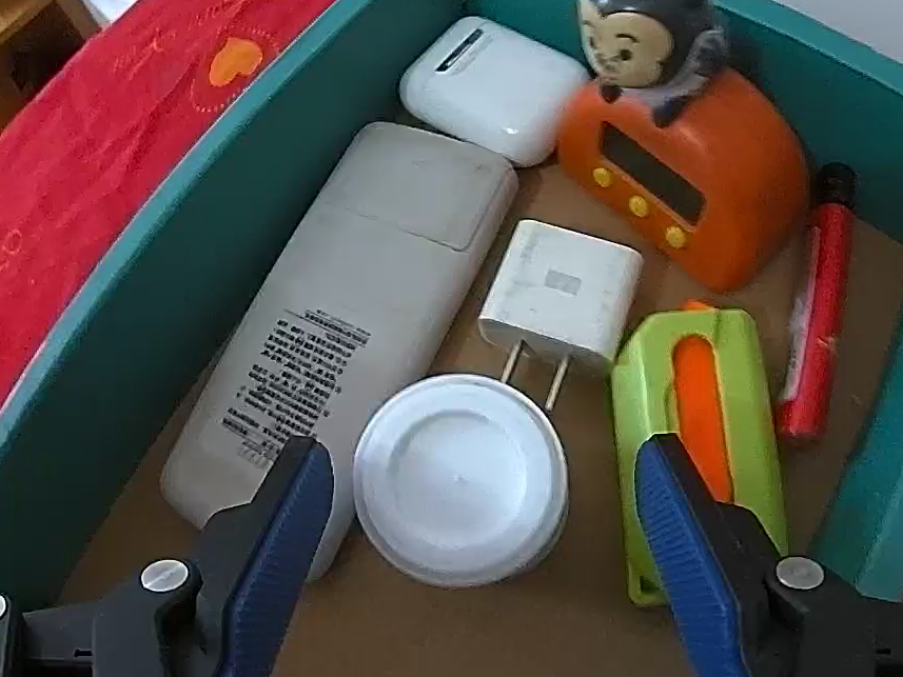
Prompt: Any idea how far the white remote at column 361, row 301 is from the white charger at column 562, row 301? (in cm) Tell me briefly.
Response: Roughly 5.3 centimetres.

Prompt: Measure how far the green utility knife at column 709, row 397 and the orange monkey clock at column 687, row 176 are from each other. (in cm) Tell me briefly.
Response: About 5.4 centimetres apart.

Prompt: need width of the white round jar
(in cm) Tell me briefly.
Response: Around 4.2 centimetres across.

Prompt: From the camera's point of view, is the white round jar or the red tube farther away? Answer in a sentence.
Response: The farther one is the red tube.

